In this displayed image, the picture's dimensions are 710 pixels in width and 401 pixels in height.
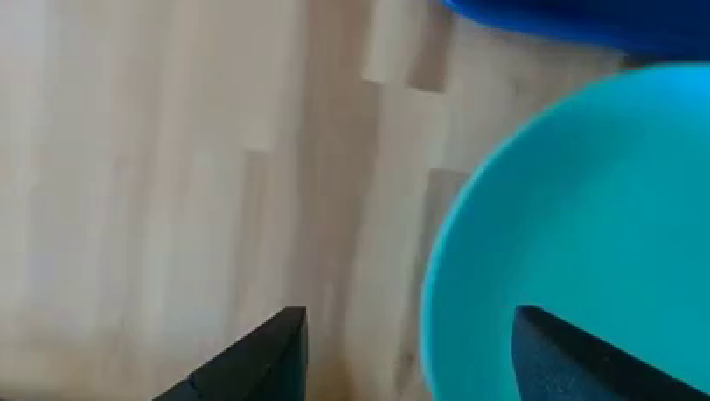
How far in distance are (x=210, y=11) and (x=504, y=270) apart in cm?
21.2

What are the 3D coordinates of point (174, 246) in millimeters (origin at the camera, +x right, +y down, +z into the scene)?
(-104, 27, 328)

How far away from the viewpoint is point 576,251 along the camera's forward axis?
1.009 ft

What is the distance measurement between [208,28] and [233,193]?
0.090 meters

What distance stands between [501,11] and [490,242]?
11.6 centimetres

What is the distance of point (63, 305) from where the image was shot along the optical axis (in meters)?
0.336

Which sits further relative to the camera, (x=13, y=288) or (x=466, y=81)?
(x=13, y=288)

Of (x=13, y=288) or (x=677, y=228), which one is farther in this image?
(x=13, y=288)

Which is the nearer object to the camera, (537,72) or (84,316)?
(537,72)

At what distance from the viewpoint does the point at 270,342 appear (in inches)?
3.40

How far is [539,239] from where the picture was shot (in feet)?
1.001

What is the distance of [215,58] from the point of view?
1.037 ft

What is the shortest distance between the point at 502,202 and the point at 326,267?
105mm

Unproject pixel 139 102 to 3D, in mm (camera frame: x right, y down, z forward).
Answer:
(-120, -54, 321)

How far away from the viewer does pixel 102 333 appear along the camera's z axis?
13.25 inches

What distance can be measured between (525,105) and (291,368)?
10.01 inches

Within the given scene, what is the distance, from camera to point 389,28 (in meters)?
0.309

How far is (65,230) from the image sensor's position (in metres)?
0.332

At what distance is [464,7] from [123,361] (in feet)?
0.912

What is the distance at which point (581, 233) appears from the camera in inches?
12.05

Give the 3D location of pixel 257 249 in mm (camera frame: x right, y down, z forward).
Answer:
(-55, 28, 325)
